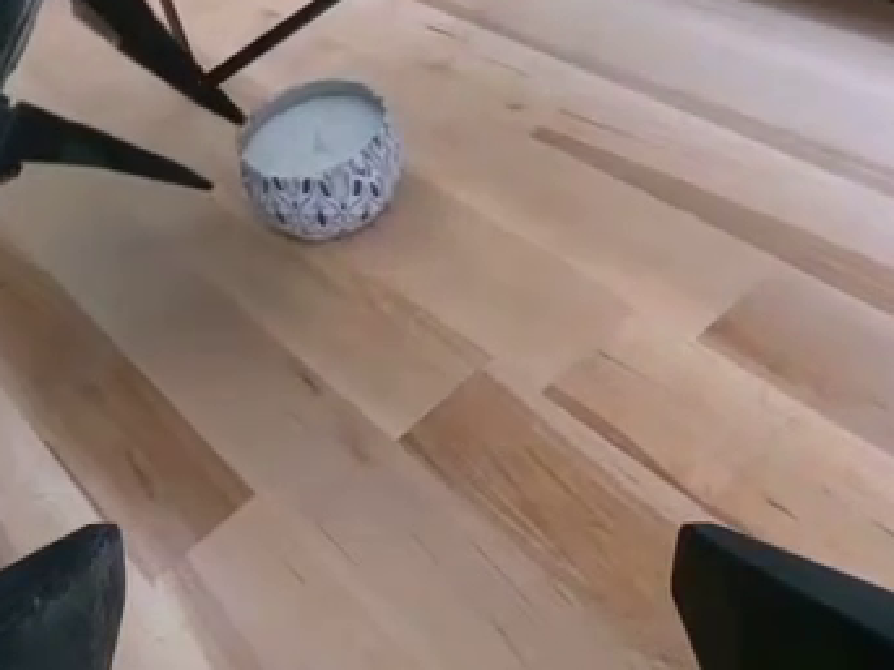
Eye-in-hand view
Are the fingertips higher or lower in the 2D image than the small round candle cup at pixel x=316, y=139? lower
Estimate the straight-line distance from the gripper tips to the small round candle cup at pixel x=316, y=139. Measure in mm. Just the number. 246
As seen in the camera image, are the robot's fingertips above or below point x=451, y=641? above
